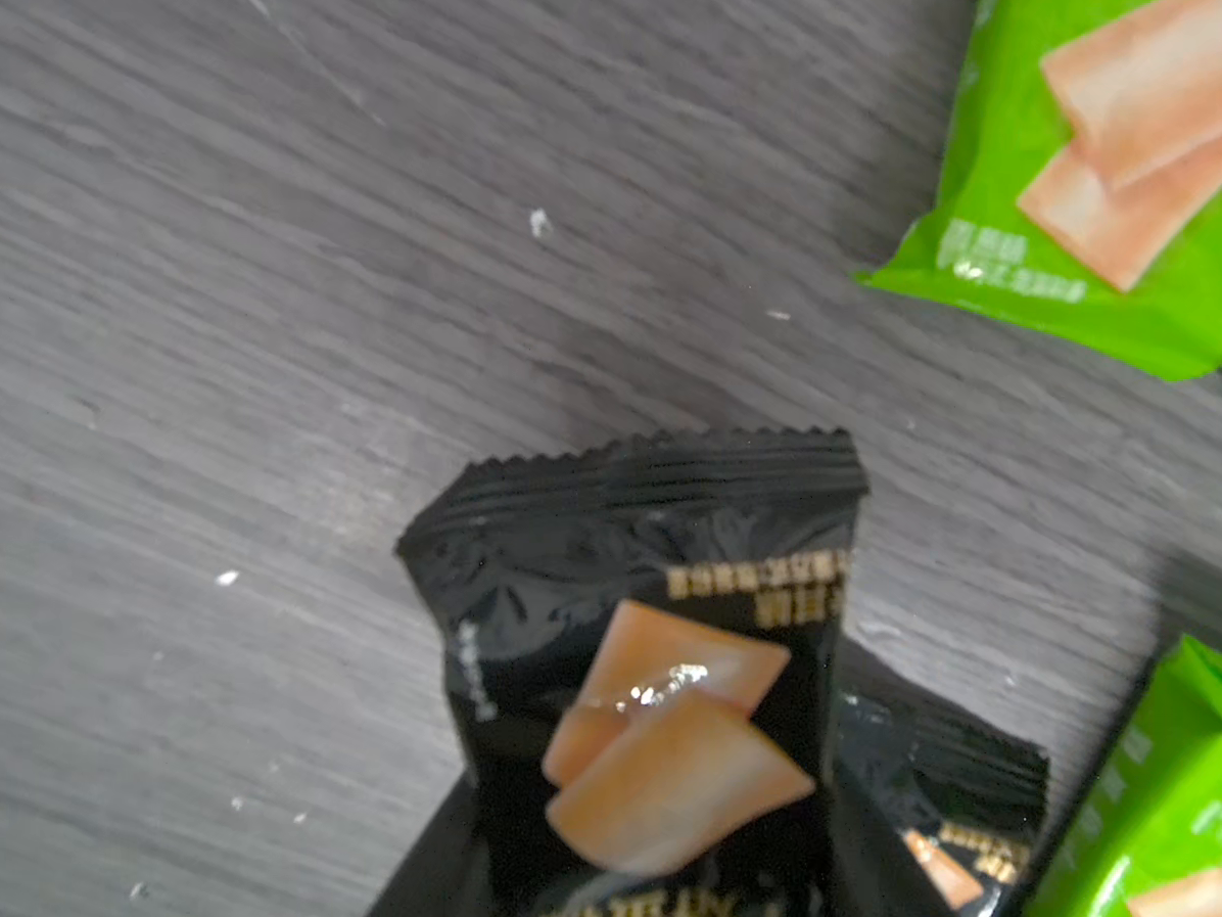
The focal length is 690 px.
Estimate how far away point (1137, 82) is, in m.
0.08
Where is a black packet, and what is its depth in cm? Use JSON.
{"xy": [957, 783], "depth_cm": 11.5}
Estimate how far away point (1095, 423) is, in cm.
10.7
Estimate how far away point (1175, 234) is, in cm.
8.5
